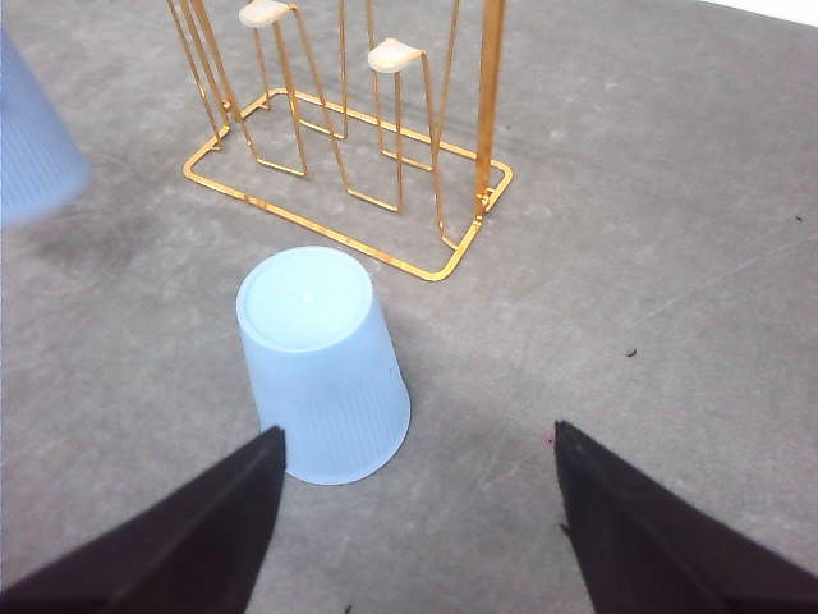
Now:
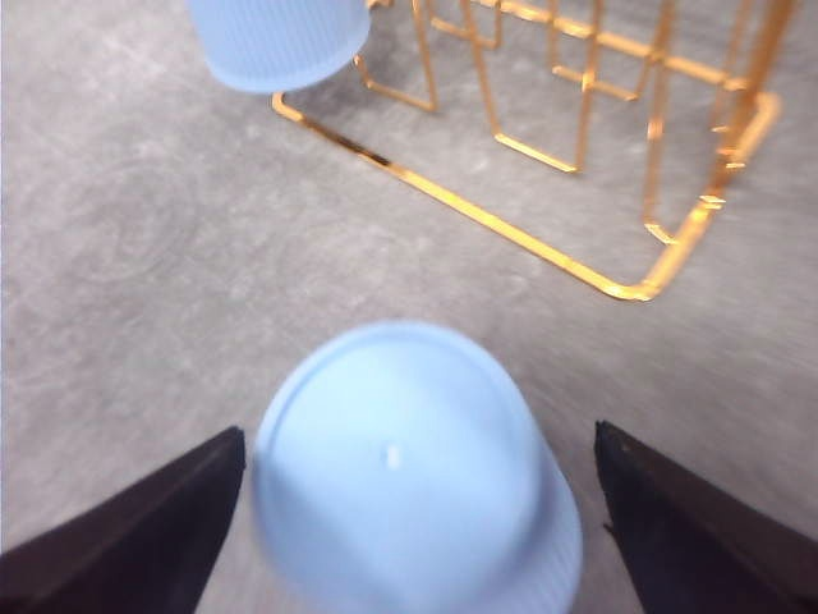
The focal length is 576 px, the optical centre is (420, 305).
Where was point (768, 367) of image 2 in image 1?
[509, 309]
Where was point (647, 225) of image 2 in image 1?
[443, 239]
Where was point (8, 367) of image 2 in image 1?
out of view
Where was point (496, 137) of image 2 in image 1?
[348, 191]
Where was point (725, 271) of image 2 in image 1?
[486, 262]
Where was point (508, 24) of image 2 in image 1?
[352, 124]
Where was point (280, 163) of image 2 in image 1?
[193, 211]
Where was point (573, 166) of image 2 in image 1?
[396, 207]
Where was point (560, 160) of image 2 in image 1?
[388, 204]
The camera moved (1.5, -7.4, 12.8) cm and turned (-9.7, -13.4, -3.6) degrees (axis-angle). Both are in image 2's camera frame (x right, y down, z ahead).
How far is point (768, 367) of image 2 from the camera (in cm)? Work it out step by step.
In image 1: (509, 309)
Lens distortion: small
Corrected for the turn = (509, 309) rotated by (9.7, 13.4, 3.6) degrees = (660, 218)
Shift in y = 218 − 367 = -149 px
Pixels from centre = 218 − 305 = -87 px
Depth = (focal length × move down − pixels from centre × move ahead) / shift = (576 × (-7.4) − (-87) × 12.8) / (-149) = (-4262.4 − (-1113.6)) / (-149) = -3148.8 / (-149) = 21.1 cm
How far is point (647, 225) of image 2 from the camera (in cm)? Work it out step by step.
In image 1: (443, 239)
Lens distortion: small
Corrected for the turn = (443, 239) rotated by (9.7, 13.4, 3.6) degrees = (593, 138)
Shift in y = 138 − 225 = -87 px
Pixels from centre = 138 − 305 = -167 px
Depth = (focal length × move down − pixels from centre × move ahead) / shift = (576 × (-7.4) − (-167) × 12.8) / (-87) = (-4262.4 − (-2137.6)) / (-87) = -2124.8 / (-87) = 24.4 cm
